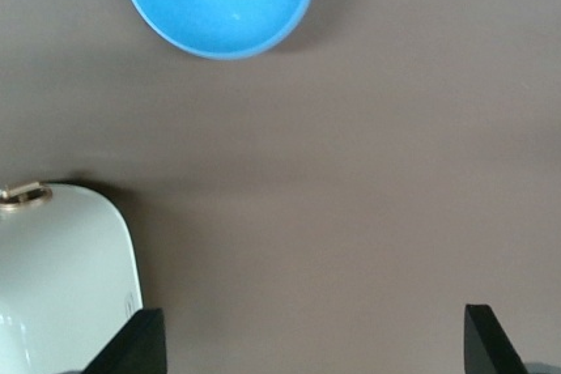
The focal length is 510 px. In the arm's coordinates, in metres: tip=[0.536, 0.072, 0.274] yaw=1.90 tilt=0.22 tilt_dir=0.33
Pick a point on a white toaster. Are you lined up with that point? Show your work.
White toaster: pixel (32, 289)
Going straight down, the gripper lands at: (336, 96)
Error right in the picture: about -0.199 m
Error up in the picture: about -0.091 m
Picture right, in the arm's axes = (cos(yaw), sin(yaw)) = (cos(1.90), sin(1.90)) = (-0.323, 0.946)
Picture up, in the arm's axes = (-sin(yaw), cos(yaw)) = (-0.946, -0.323)
Move = error right * picture right + error up * picture up = -0.199 * (-0.323, 0.946) + (-0.091) * (-0.946, -0.323) = (0.150, -0.159) m
Goal = tip + move = (0.536, 0.072) + (0.150, -0.159) = (0.686, -0.087) m
Distance to move = sqrt(0.150^2 + (-0.159)^2) = 0.219 m
Lined up (within 0.02 m)? 0.219 >= 0.02, so no
